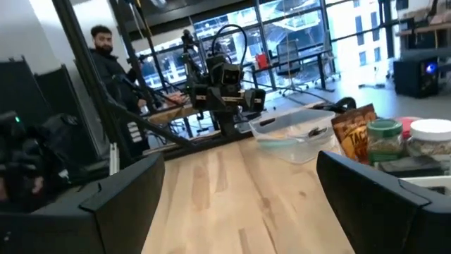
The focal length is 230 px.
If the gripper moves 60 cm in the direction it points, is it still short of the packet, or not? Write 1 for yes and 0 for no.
0
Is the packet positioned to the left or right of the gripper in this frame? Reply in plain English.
Aligning the TCP with the packet requires a shift to the right.
